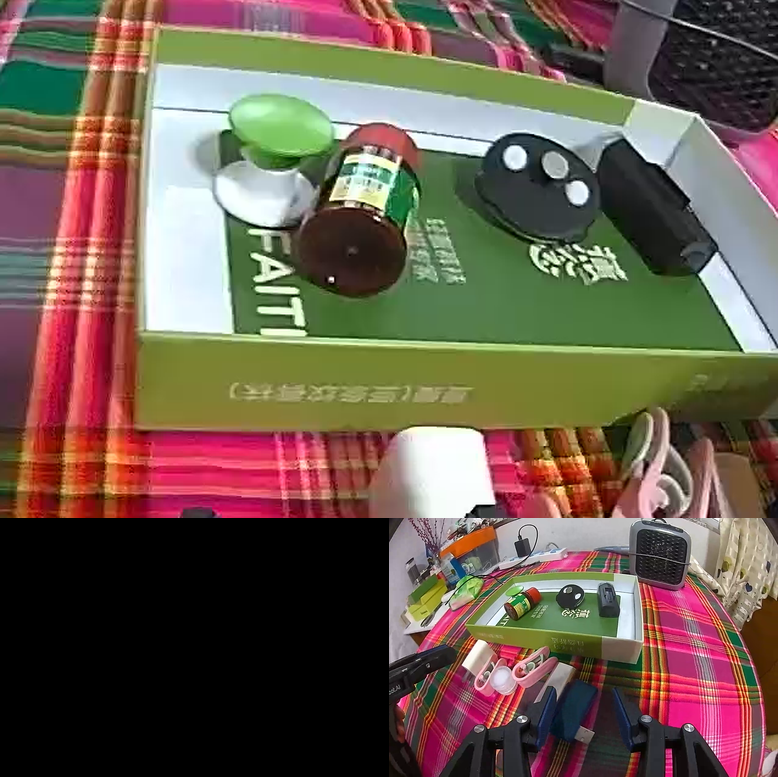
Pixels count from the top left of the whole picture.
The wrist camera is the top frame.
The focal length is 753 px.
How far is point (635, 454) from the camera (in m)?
0.194
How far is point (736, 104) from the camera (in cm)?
34.6
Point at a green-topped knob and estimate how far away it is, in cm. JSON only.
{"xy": [270, 152], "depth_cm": 21.4}
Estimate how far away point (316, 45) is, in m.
0.258
